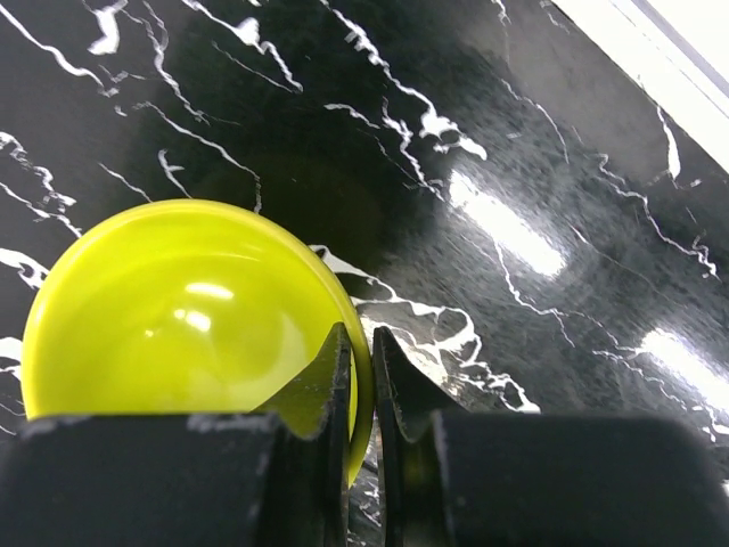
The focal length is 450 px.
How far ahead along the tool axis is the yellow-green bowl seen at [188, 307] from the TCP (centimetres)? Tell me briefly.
Roughly 1.3 cm ahead of the tips.
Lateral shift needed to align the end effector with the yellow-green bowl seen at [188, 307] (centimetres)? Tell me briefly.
Should be 6.2 cm left.
